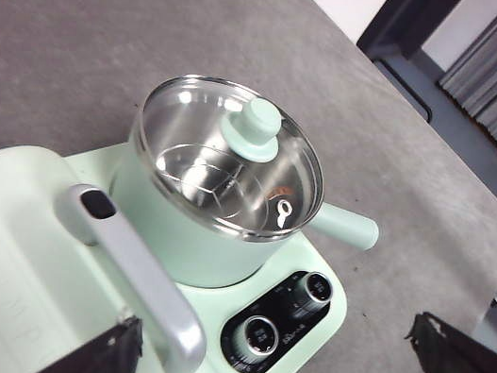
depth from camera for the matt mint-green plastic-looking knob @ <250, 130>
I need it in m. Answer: 0.306 m
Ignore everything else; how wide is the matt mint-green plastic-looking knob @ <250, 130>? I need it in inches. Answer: 1.7 in
